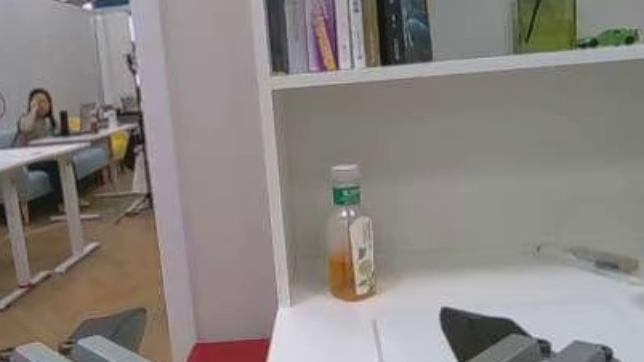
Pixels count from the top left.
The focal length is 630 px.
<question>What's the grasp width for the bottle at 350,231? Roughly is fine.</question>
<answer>0.06 m</answer>
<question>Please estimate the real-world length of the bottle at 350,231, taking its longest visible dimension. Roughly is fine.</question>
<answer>0.20 m</answer>
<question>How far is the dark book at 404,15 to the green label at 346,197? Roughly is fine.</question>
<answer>0.28 m</answer>
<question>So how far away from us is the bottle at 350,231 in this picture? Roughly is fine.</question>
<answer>0.92 m</answer>
